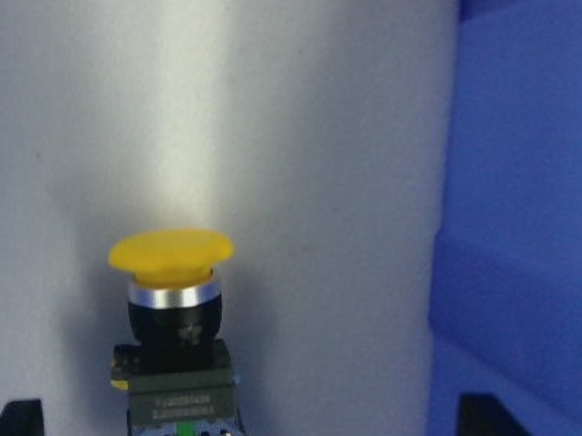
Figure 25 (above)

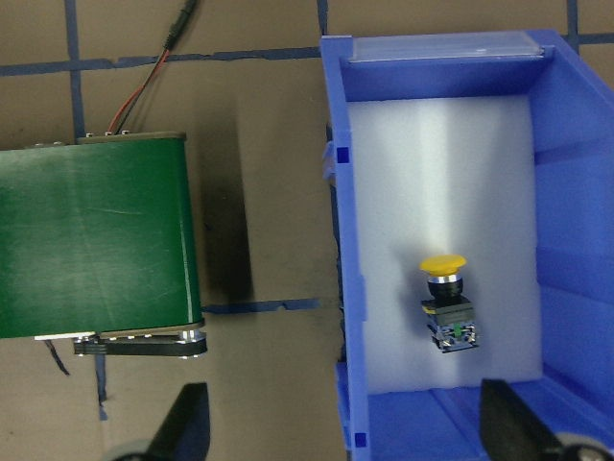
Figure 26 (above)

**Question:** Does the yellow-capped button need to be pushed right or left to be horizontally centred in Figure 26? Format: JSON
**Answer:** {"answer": "left"}

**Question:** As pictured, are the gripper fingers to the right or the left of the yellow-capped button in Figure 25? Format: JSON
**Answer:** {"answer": "right"}

